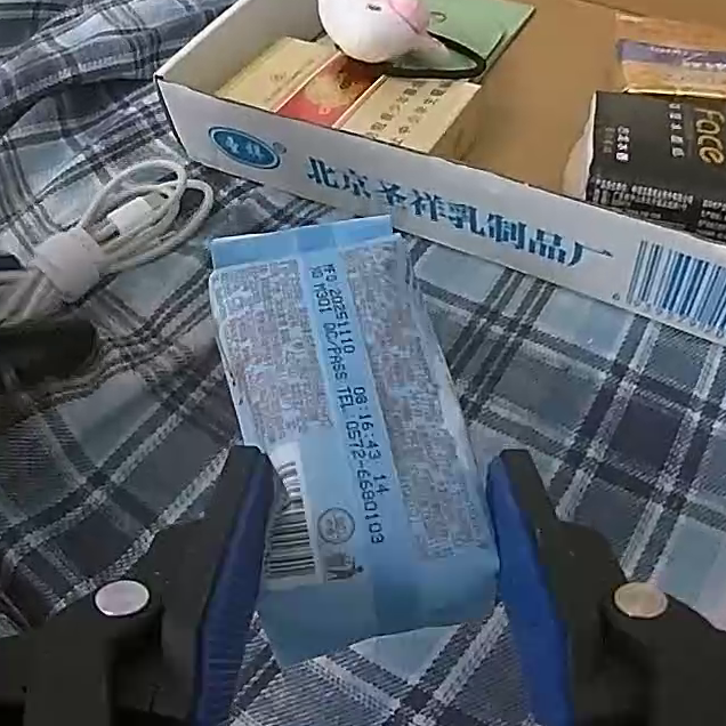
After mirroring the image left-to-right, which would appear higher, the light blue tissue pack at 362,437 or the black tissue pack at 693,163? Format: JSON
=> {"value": "the black tissue pack"}
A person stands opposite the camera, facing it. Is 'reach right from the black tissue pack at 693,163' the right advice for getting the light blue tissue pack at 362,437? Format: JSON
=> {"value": "yes"}
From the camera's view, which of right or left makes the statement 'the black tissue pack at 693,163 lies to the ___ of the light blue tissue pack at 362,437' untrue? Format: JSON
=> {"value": "left"}
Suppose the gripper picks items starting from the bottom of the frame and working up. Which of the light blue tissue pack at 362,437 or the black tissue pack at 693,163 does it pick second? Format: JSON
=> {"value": "the black tissue pack"}
